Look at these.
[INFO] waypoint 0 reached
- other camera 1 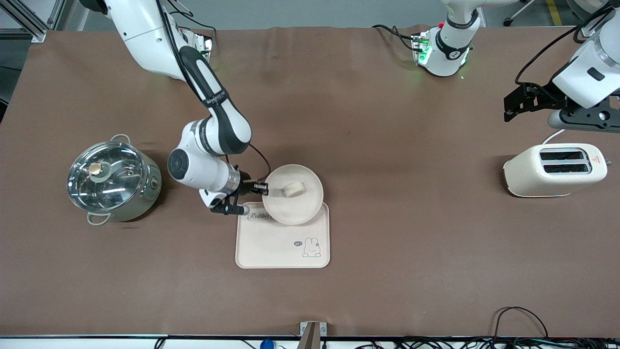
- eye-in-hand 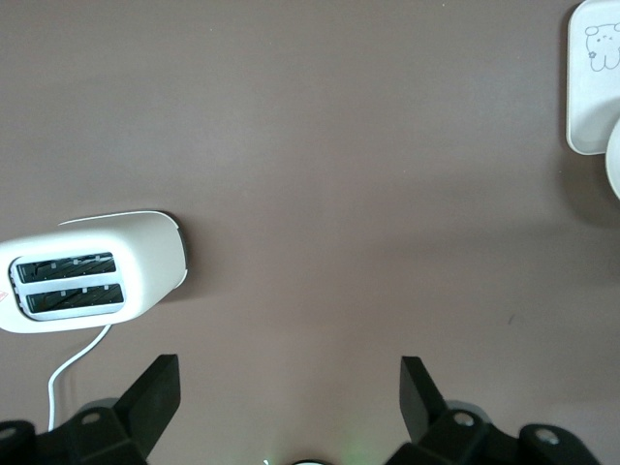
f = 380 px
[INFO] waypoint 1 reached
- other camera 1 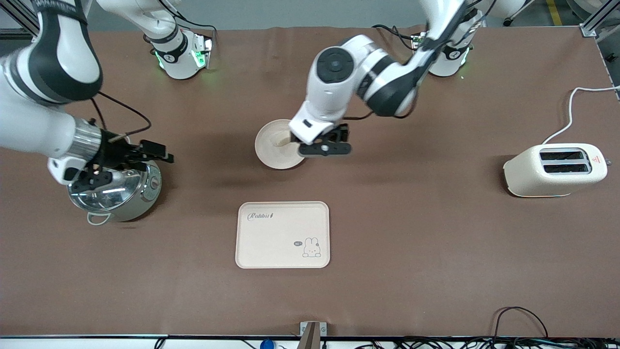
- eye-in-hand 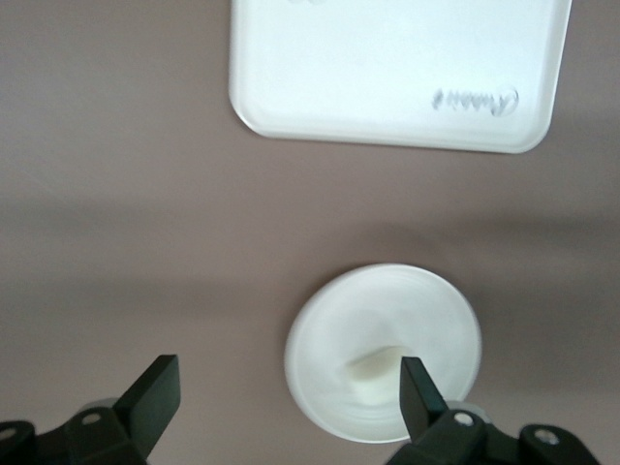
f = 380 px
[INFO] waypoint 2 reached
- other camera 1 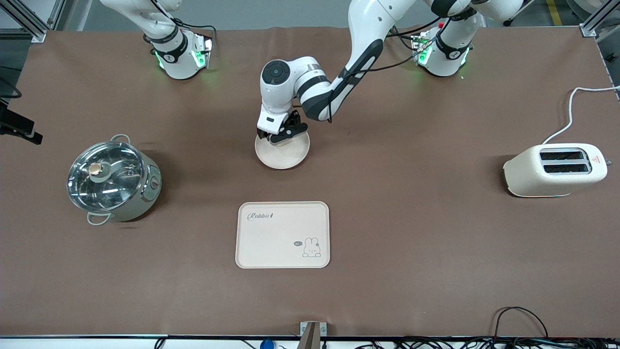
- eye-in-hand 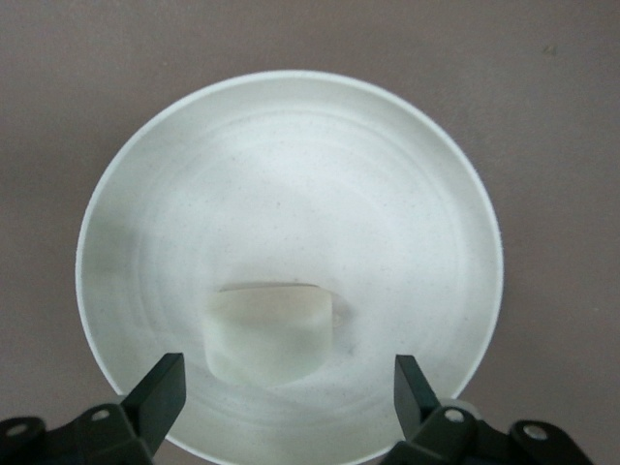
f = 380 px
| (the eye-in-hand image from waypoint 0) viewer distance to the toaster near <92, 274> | 491 mm |
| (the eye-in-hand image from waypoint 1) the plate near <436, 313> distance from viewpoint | 396 mm |
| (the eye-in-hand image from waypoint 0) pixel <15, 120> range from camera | 590 mm |
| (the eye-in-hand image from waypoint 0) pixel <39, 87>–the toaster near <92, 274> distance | 325 mm |
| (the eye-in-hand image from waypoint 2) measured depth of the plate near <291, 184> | 184 mm |
